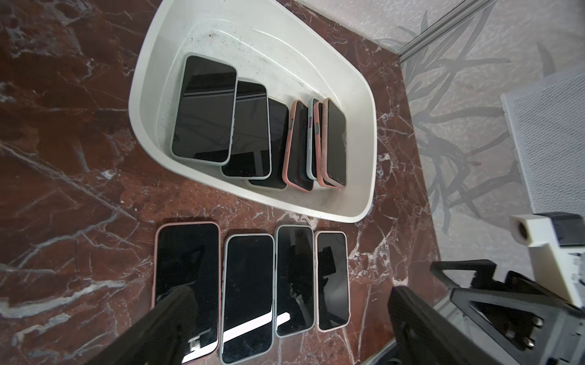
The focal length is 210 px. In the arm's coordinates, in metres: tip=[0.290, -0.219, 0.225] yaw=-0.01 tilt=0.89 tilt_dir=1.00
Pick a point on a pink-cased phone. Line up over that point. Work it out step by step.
Pink-cased phone: pixel (327, 179)
Spot straight below the gripper: (204, 260)
Error right in the image ~ 0.181 m
Error up in the image ~ 0.117 m
Image right, in the arm's axes = (cos(yaw), sin(yaw)) = (cos(-0.01), sin(-0.01)) = (1.000, -0.010)
Image up, in the arm's axes = (-sin(yaw), cos(yaw)) = (0.010, 1.000)
Move = error right * image right + error up * image up = 0.181 * (1.000, -0.010) + 0.117 * (0.010, 1.000) = (0.182, 0.115) m
New position = tip + move = (0.290, -0.219) + (0.182, 0.115) = (0.472, -0.104) m
Distance to move = sqrt(0.182**2 + 0.115**2) = 0.215 m
Lined up to begin with (within 0.02 m)? 0.215 >= 0.02, so no
